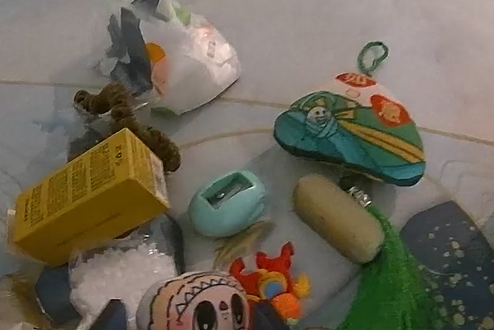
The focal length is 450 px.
Would pulling the teal pouch @ x=349, y=143 toward the teal sharpener @ x=227, y=203 mean dragging it to the right in the image? -> No
If a line-scan sensor read this frame column by column starting from the right edge, which would it capture first, the teal sharpener @ x=227, y=203 or the teal pouch @ x=349, y=143? -> The teal pouch
If you guide a person sharing the camera's view toward the yellow carton @ x=88, y=197 by clock directions, with 12 straight ahead, is it closer to 9 o'clock or 3 o'clock? -> 9 o'clock
